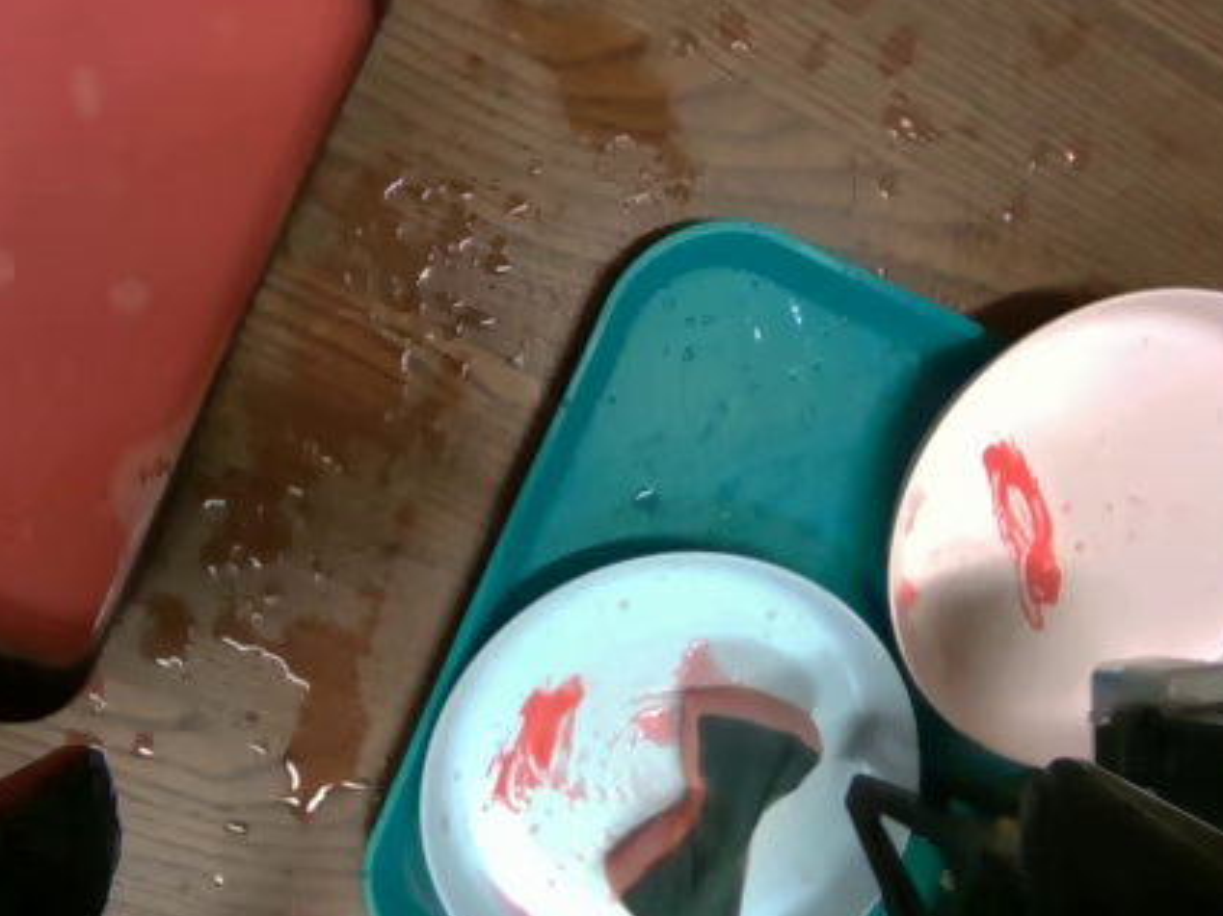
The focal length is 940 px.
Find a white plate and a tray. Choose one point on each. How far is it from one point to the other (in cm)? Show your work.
White plate: pixel (669, 619), depth ≈ 35.0 cm
Tray: pixel (773, 374), depth ≈ 34.0 cm
Difference across the image ≈ 9.8 cm
Depth difference = 35.0 − 34.0 = 1.0 cm
Total distance = √(difference across the image² + depth difference²) = √(9.8² + 1.0²) = 9.9 cm
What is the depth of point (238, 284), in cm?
30.8
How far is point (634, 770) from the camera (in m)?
0.359
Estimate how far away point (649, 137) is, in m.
0.324
